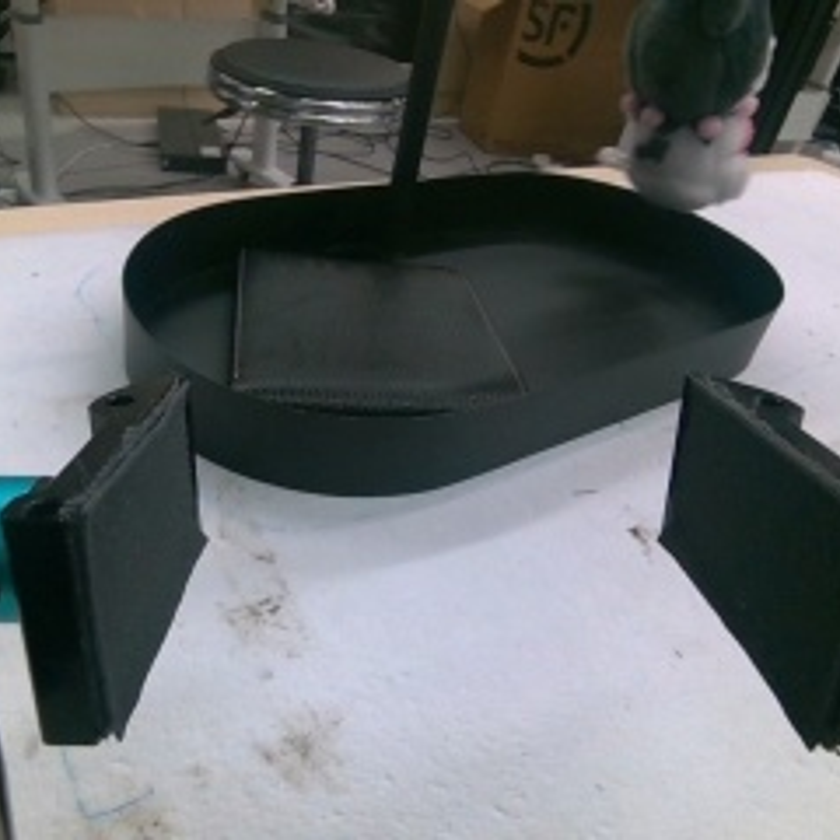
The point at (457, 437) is 2.1 cm above the work surface.
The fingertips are 8.5 cm off the work surface.
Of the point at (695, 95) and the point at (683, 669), the point at (683, 669) is lower.
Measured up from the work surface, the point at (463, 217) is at 1.7 cm.
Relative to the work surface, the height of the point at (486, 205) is 2.1 cm.
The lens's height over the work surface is 15.7 cm.
